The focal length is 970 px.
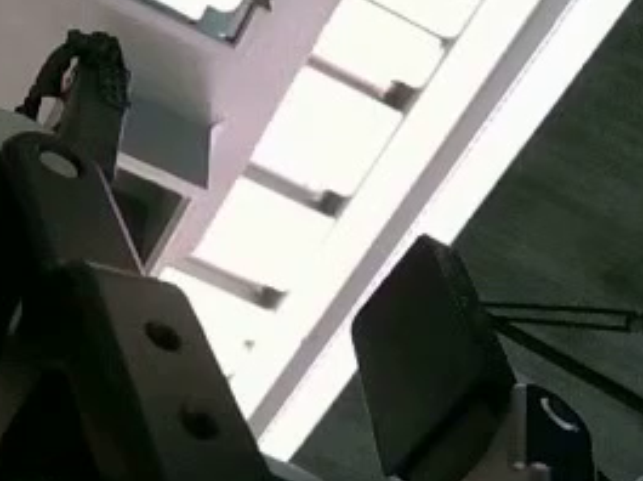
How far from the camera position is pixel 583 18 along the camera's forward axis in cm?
27.9

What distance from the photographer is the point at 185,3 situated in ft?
0.802

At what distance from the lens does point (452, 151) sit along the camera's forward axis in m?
0.299

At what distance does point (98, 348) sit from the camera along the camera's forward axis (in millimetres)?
85

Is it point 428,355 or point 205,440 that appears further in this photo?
point 428,355

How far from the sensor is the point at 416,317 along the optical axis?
0.502 ft

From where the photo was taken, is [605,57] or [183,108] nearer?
[183,108]

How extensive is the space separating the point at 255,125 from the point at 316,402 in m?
0.111

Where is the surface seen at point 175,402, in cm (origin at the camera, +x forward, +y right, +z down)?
(8.2, -1.3, 1.4)

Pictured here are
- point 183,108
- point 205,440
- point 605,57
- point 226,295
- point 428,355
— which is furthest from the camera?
point 605,57

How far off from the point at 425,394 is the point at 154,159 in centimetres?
12.7

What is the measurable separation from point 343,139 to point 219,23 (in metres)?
0.060

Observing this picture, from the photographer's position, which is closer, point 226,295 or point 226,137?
point 226,137

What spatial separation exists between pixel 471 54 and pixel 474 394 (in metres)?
0.167

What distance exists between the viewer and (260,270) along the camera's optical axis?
0.315 meters

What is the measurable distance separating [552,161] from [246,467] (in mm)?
1227

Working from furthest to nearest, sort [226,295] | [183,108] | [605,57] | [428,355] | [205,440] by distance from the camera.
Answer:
[605,57]
[226,295]
[183,108]
[428,355]
[205,440]

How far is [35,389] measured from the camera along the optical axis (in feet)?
0.303

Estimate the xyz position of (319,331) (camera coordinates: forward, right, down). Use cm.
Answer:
(32.9, -0.2, 3.1)

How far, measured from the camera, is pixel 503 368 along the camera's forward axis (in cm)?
13.9

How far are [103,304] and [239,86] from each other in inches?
7.53

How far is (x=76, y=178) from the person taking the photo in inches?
4.42

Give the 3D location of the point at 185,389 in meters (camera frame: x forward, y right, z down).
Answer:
(0.085, -0.012, 0.013)
